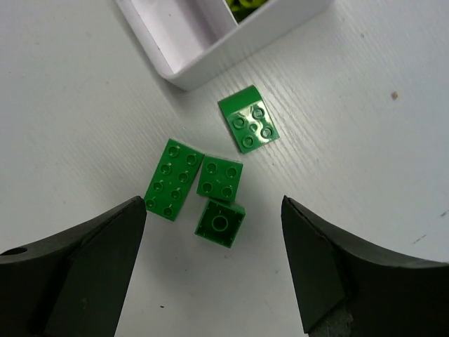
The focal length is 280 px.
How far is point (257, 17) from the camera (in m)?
0.132
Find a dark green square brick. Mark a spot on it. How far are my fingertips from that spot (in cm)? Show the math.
Where the fingertips would meet: at (213, 203), depth ≈ 14.9 cm
Dark green square brick: at (222, 219), depth ≈ 22.2 cm
Ahead = object depth - fingertip depth = 22.2 - 14.9 = 7.3 cm
Right of the fingertips ≈ 0.4 cm
Down from the fingertips ≈ 2.1 cm
Distance = √(ahead² + right² + down²) = √(7.3² + 0.4² + 2.1²) = 7.6 cm
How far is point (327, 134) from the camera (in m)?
0.230
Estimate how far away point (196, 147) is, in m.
0.234
